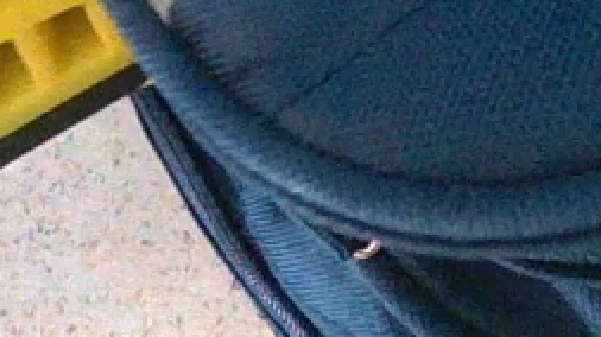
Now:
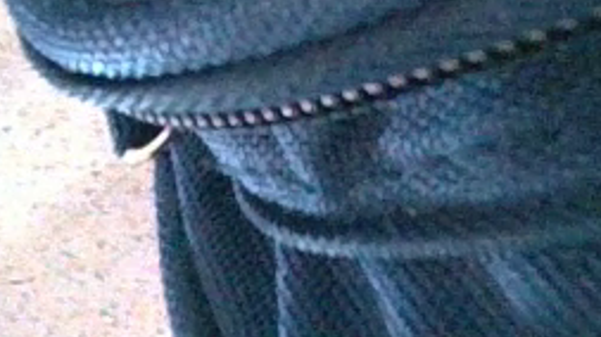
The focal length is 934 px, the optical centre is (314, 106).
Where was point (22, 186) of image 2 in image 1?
out of view
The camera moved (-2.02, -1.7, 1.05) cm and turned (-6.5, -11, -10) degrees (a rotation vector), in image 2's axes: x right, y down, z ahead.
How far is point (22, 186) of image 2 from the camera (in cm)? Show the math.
Match in image 1: out of view, so can't triangulate
Estimated depth: about 42.3 cm
